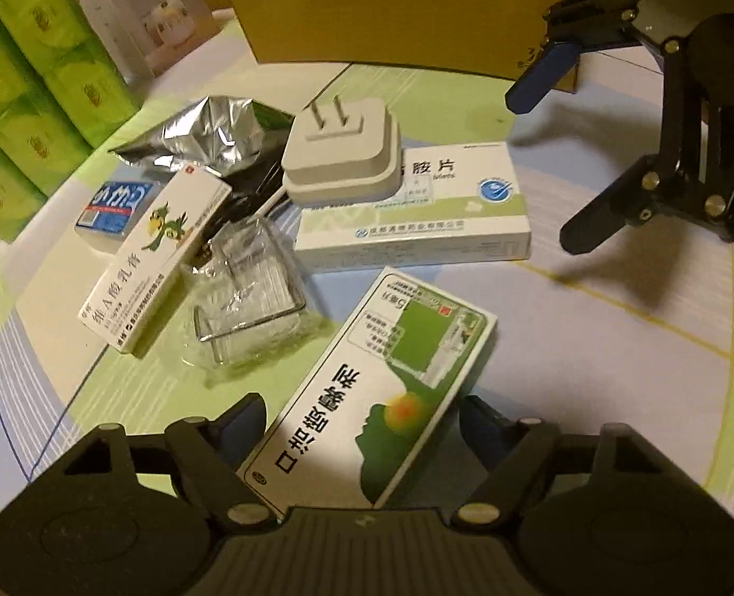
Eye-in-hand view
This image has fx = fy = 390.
For this image, determine the depth of the point at column 541, row 119.
Answer: ~24.7 centimetres
Would you say the point at column 70, row 157 lies more than 17 centimetres from where the camera is?
Answer: Yes
Between the point at column 327, row 511 and the point at column 541, row 119, what's the distance?
Answer: ~28.4 centimetres
